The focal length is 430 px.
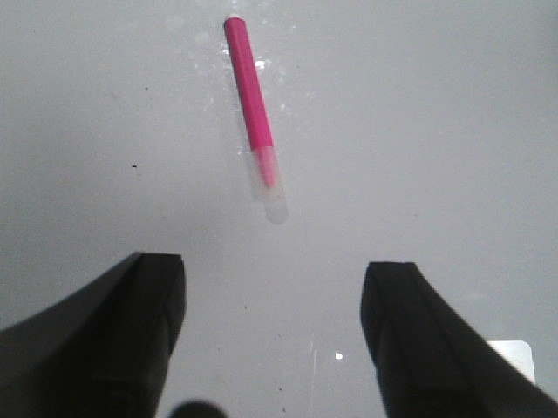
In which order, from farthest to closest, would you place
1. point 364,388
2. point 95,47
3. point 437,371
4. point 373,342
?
point 95,47 > point 364,388 > point 373,342 > point 437,371

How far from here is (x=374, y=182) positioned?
281 millimetres

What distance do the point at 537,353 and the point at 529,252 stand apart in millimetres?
61

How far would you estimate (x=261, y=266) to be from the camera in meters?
0.273

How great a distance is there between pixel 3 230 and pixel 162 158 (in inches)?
4.44

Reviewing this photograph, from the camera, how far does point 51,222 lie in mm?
283

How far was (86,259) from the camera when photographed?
277mm

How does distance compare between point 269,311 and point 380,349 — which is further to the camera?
point 269,311

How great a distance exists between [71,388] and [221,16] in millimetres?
281

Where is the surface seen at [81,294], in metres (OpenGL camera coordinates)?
(-0.041, -0.022, -0.089)

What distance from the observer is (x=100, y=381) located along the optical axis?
0.244 feet

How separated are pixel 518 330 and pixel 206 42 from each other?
0.276 meters

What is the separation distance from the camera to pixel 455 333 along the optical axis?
0.084 meters

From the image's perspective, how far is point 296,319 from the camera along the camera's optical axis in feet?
0.877

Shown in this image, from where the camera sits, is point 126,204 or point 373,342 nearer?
point 373,342

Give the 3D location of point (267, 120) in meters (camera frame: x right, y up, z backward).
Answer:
(-0.008, 0.046, -0.285)

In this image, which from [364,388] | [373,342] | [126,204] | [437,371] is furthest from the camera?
[126,204]

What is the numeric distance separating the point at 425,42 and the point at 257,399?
258mm

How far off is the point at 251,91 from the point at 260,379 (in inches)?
7.13

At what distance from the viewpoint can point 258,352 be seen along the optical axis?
0.265 meters

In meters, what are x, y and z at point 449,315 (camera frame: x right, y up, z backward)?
(0.035, -0.026, -0.090)

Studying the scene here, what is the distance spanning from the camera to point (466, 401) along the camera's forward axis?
0.070m

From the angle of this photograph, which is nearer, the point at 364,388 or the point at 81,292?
the point at 81,292
